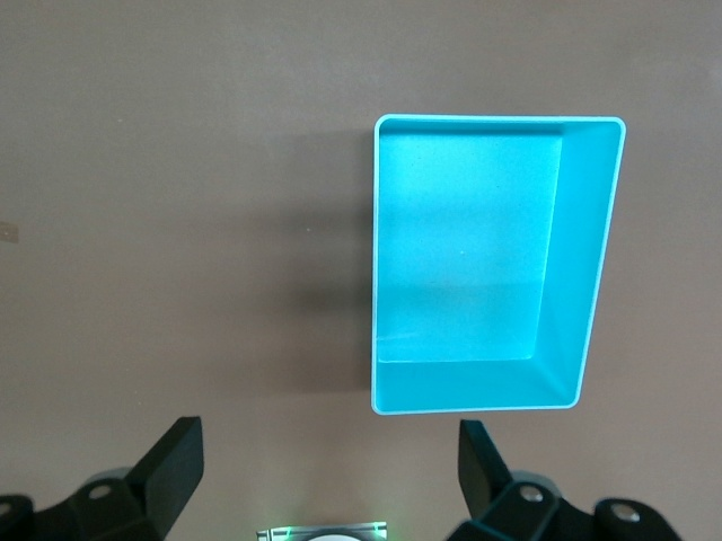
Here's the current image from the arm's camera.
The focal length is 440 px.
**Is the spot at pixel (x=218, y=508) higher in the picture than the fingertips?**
no

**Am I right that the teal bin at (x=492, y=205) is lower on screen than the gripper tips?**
no

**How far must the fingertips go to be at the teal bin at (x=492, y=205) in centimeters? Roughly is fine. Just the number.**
43

